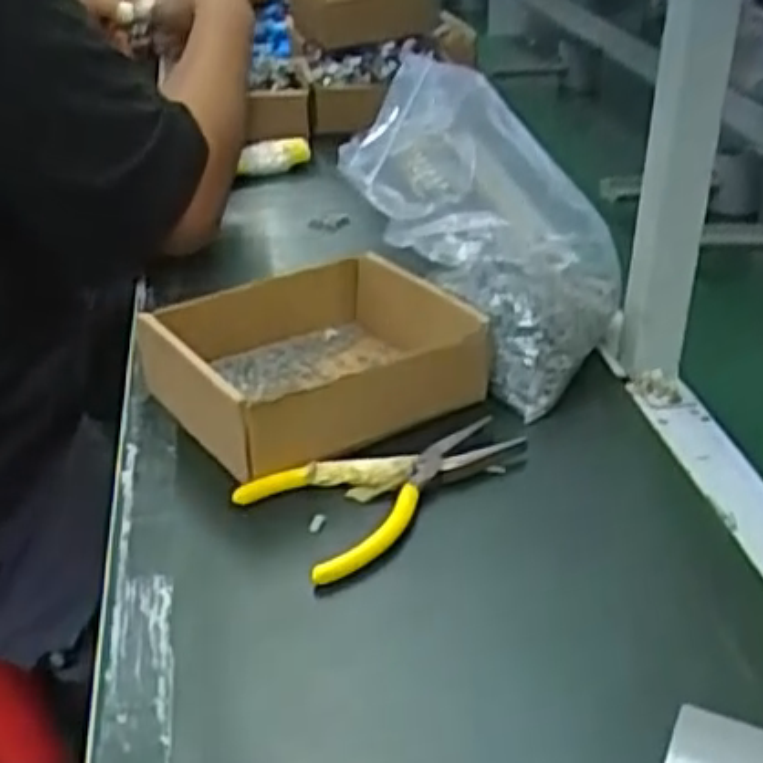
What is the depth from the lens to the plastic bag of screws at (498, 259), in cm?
66.4
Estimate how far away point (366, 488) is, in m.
0.558
